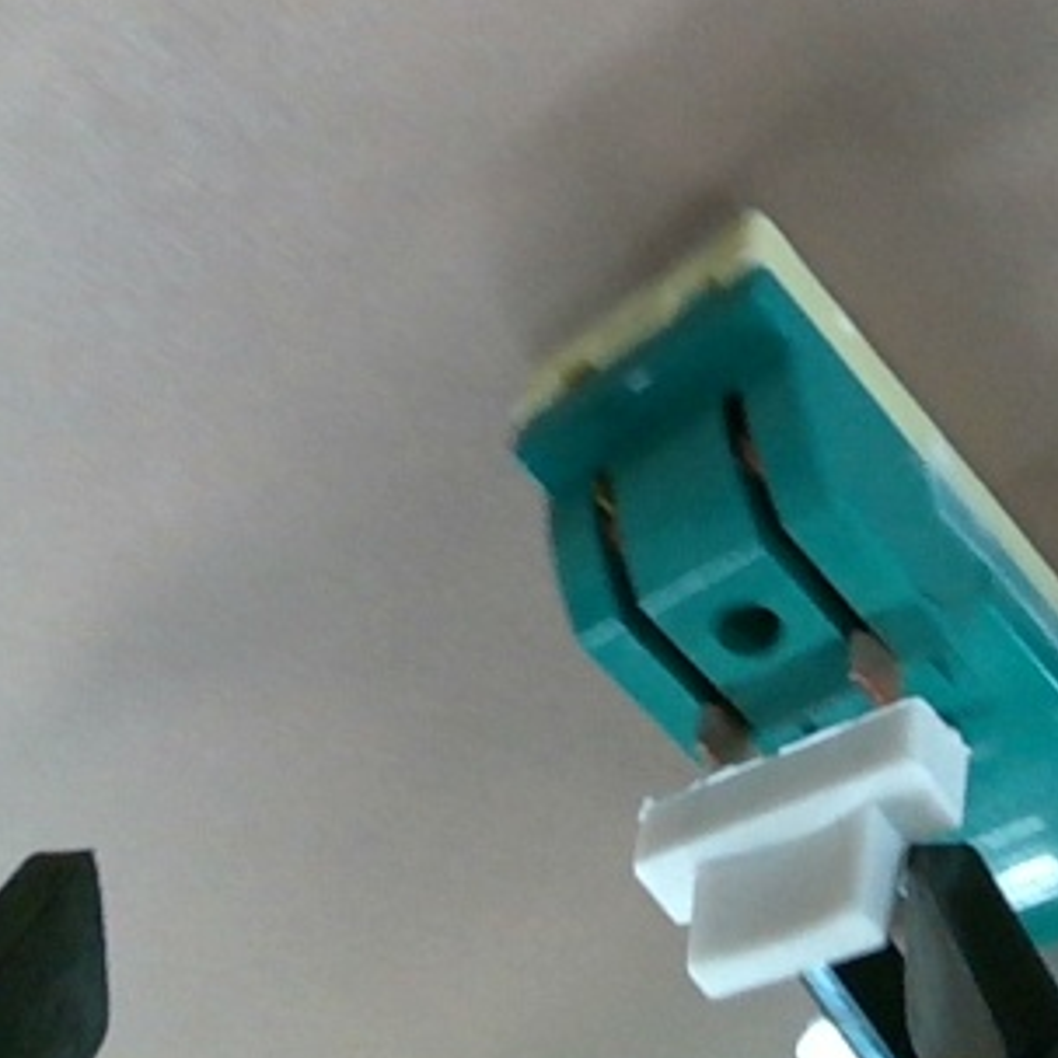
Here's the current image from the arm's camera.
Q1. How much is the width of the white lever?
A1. 1.0 inches

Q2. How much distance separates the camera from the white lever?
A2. 6.4 inches

